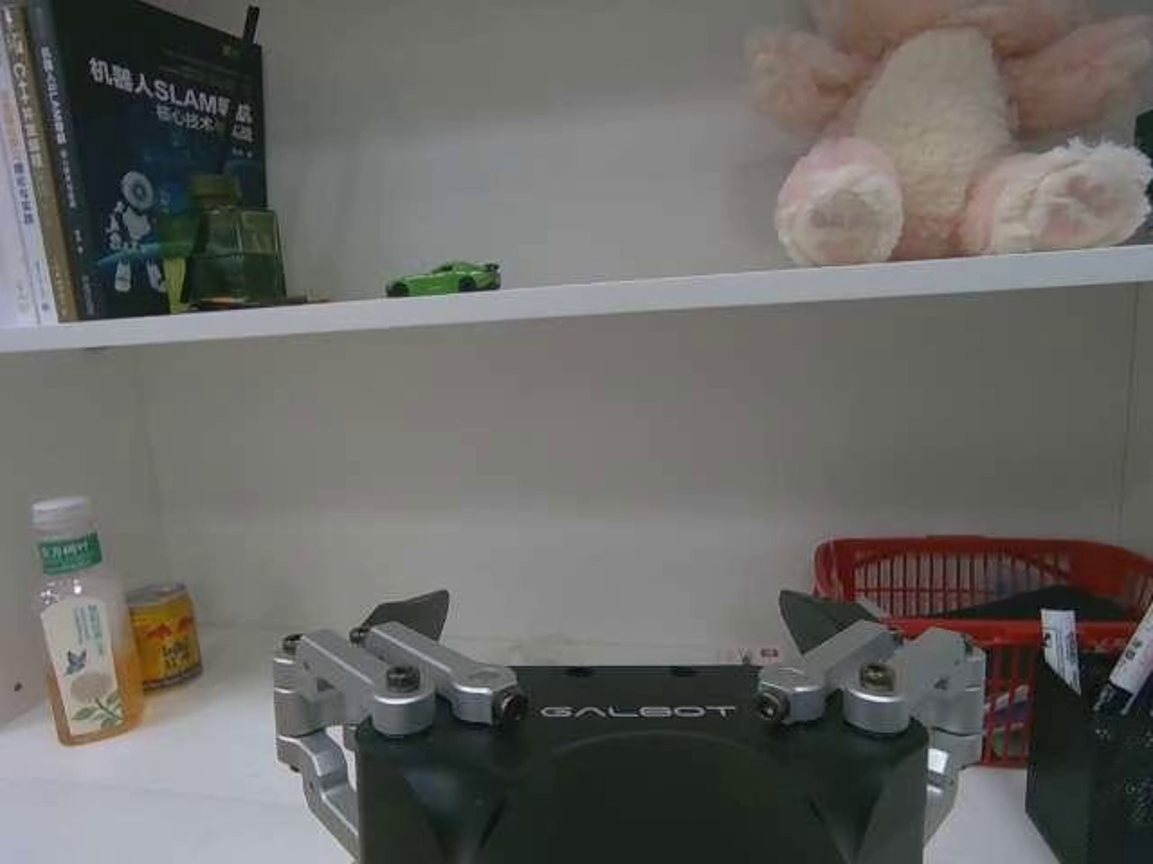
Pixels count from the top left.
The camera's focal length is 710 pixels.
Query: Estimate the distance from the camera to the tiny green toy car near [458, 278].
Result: Approx. 489 millimeters.
